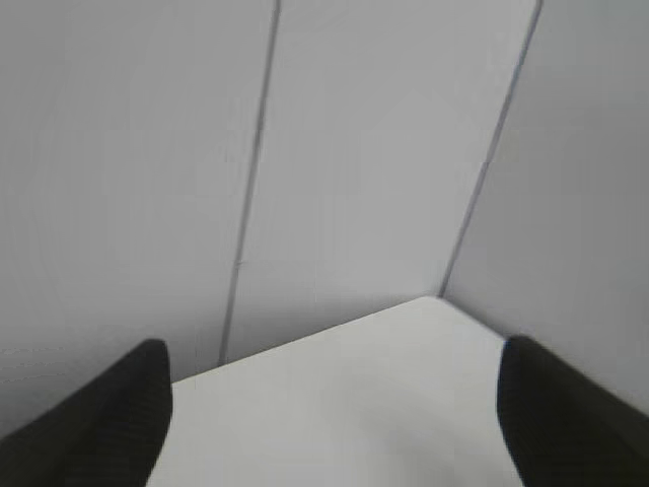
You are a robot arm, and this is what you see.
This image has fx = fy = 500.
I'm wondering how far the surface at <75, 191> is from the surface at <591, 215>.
634 mm
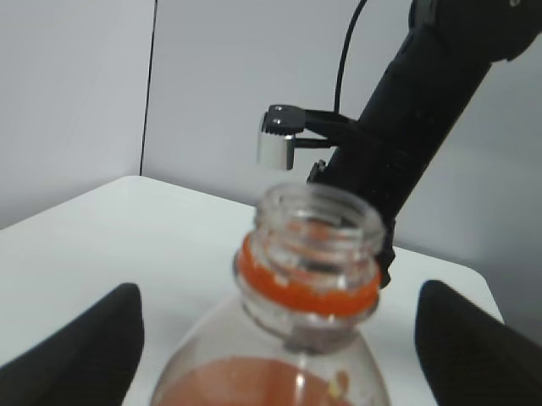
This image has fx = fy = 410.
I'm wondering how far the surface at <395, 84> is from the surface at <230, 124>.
455 mm
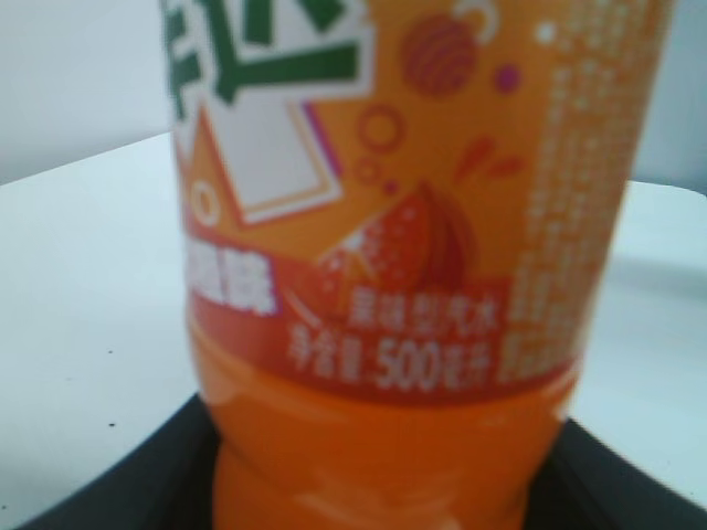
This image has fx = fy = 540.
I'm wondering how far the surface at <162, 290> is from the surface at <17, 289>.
82 mm
